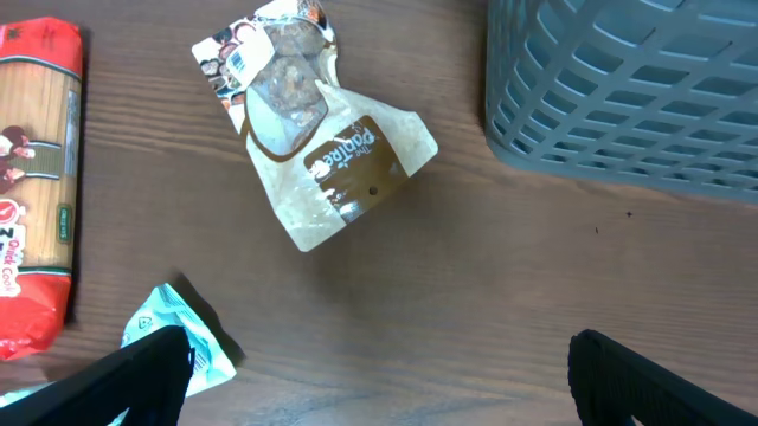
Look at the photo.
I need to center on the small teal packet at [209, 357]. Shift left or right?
left
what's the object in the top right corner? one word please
basket
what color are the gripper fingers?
black
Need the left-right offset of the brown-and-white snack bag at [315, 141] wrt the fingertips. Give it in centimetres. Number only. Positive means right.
-5.5
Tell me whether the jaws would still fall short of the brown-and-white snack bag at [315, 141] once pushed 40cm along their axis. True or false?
False
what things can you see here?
a pasta packet, a crumpled brown and white bag, a small teal and white packet, a plastic basket and two gripper fingers, over a wooden surface.
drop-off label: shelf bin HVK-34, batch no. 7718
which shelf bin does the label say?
HVK-34
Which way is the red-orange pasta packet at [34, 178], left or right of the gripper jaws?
left
